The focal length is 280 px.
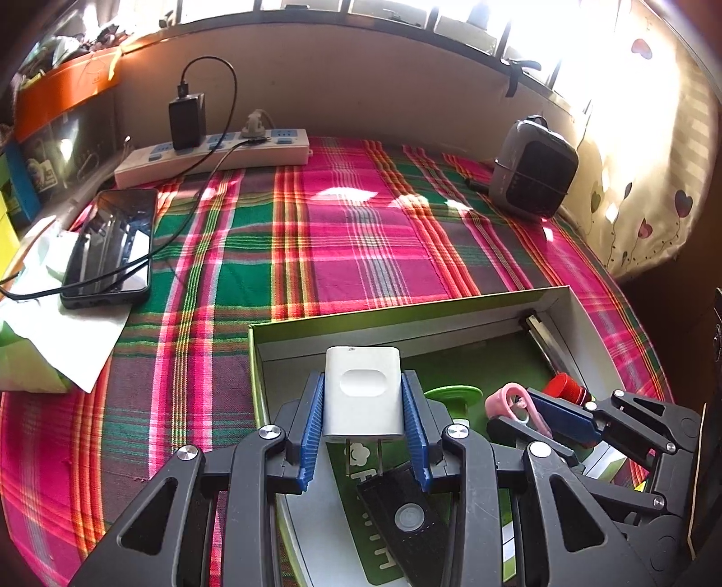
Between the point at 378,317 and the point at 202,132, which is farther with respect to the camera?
the point at 202,132

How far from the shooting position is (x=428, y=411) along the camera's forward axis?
8.9 cm

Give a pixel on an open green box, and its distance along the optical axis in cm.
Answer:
[406,312], 14.5 cm

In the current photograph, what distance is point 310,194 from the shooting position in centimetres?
25.5

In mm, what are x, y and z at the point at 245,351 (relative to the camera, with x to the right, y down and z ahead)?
(-65, 26, 147)

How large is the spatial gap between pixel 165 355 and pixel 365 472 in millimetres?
130

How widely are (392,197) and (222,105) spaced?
0.335 meters

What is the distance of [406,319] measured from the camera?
5.89 inches

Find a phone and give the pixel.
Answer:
[113, 244]

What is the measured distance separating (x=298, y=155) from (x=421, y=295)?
223 mm

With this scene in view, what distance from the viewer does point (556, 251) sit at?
0.993ft

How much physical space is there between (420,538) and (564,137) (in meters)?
0.712

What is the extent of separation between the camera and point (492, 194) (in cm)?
32.5

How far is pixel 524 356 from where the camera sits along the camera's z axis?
0.590 ft

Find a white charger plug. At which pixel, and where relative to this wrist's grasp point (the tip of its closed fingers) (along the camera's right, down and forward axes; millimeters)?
(363,393), offset (2, -1, -24)

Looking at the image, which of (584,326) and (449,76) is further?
(449,76)

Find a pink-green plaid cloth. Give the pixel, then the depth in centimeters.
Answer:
[352,235], 22.7 centimeters

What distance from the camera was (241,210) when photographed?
22.4 centimetres

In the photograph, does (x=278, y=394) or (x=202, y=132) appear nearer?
(x=278, y=394)

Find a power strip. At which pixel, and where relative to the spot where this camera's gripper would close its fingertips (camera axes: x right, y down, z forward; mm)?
(212, 154), offset (-169, -210, 120)

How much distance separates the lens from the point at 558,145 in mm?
241

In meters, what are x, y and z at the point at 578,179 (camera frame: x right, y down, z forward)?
(0.497, -0.289, 0.436)
